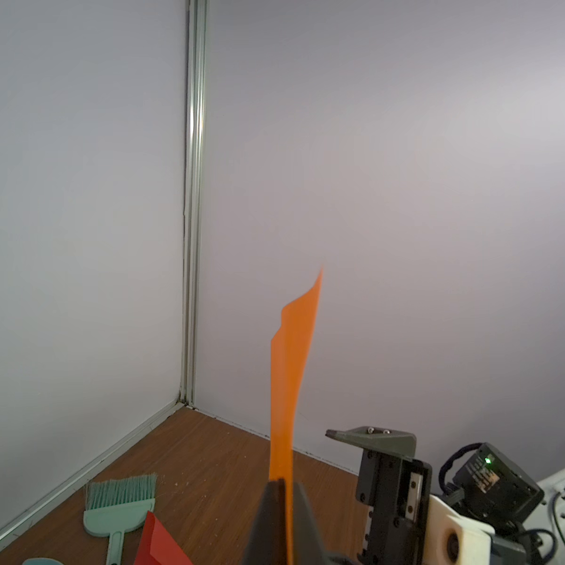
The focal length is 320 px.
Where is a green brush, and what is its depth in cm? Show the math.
Location: (120, 501)
Edges: (84, 516), (144, 520)
Size in pixels = sqrt((144 - 84)^2 + (520 - 516)^2) = 60 px
Actual size ≈ 10.6 cm
Depth = focal length * actual size / size in pixels = 320 * 10.6 / 60 = 56.5 cm
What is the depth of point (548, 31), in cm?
49.7
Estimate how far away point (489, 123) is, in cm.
54.6
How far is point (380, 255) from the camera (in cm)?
65.4
